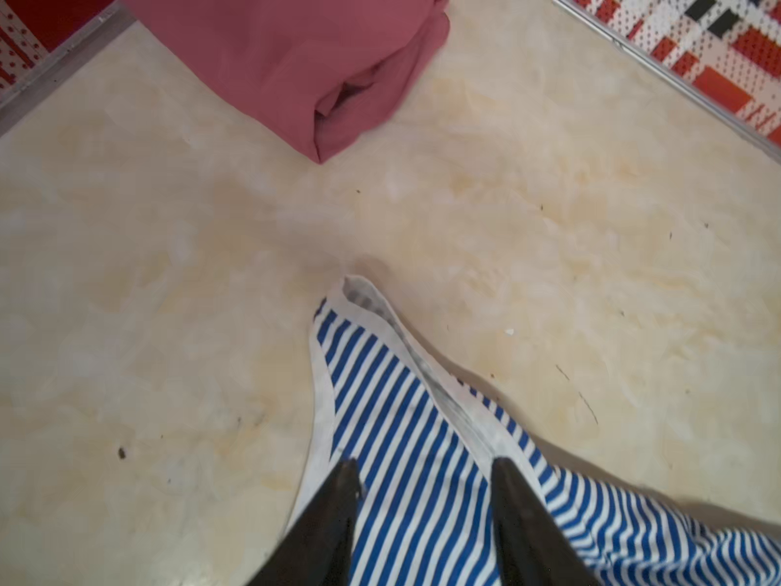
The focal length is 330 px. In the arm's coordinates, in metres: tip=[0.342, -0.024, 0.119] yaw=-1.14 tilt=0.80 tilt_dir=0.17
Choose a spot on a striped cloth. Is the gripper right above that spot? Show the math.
Striped cloth: at (425, 515)
Where the gripper would land: (373, 439)
Offset right in the image ≈ 0.032 m
Offset up in the image ≈ -0.039 m
Image right, in the arm's axes = (cos(yaw), sin(yaw)) = (cos(-1.14), sin(-1.14)) = (0.418, -0.909)
Image up, in the arm's axes = (-sin(yaw), cos(yaw)) = (0.909, 0.418)
Move = offset right * image right + offset up * image up = 0.032 * (0.418, -0.909) + (-0.039) * (0.909, 0.418) = (-0.022, -0.045) m
Goal = tip + move = (0.342, -0.024) + (-0.022, -0.045) = (0.320, -0.069) m
Distance to move = sqrt((-0.022)^2 + (-0.045)^2) = 0.050 m
Lined up (within 0.02 m)? 0.050 >= 0.02, so no
